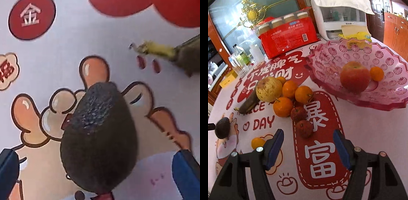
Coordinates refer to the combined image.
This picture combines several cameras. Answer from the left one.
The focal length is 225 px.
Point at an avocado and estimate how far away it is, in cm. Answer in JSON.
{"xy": [98, 136], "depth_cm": 14.3}
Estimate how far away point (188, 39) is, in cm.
20.7
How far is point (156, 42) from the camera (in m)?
0.209
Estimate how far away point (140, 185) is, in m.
0.178
